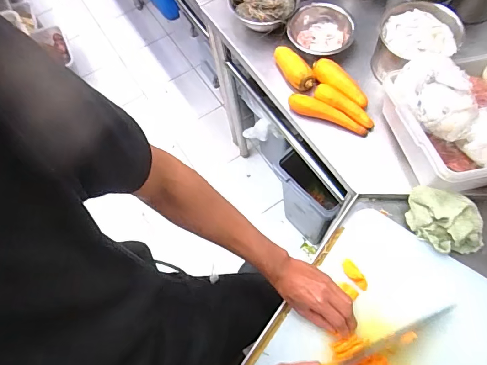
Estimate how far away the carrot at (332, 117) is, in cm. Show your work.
Opposite edges: (288, 104), (368, 132)
True span ≈ 18.6 cm
Span in pixels = √((368 − 288)² + (132 − 104)²) = 85 px
Focal length ≈ 350 px
Depth = focal length × true span / span in pixels = 350 × 18.6 / 85 = 76.6 cm
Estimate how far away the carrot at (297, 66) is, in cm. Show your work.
Opposite edges: (274, 49), (312, 88)
True span ≈ 12.6 cm
Span in pixels = √((312 − 274)² + (88 − 49)²) = 54 px
Depth = focal length × true span / span in pixels = 350 × 12.6 / 54 = 81.7 cm
